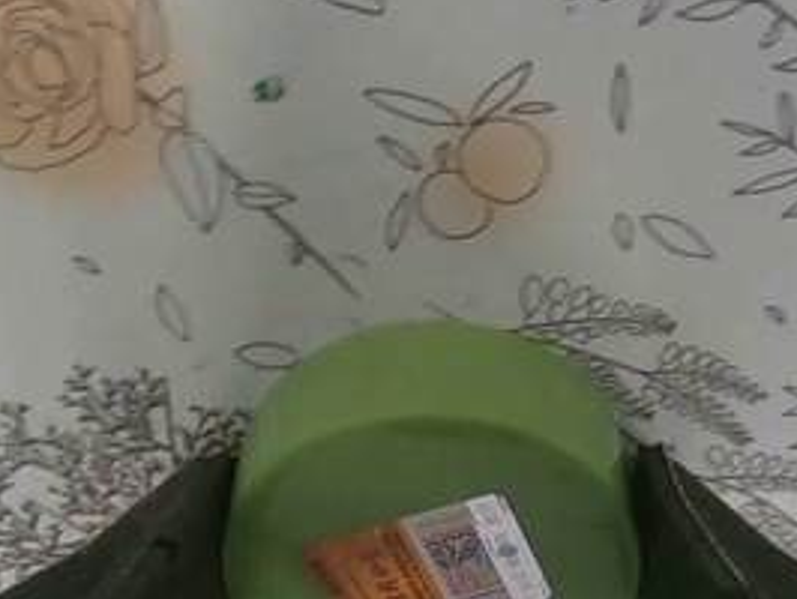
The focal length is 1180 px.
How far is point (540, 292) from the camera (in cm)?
13.7
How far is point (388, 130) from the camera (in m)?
0.126
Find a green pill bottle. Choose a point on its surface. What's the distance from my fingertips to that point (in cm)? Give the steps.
Where the fingertips would meet: pixel (436, 482), depth ≈ 14.9 cm
Green pill bottle: pixel (429, 528), depth ≈ 13.2 cm
Forward = object depth - fingertip depth = 13.2 - 14.9 = -1.7 cm
Right of the fingertips ≈ -0.1 cm
Down from the fingertips ≈ 0.3 cm
Total distance = √(forward² + right² + down²) = √((-1.7)² + (-0.1)² + 0.3²) = 1.7 cm
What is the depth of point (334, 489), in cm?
12.9
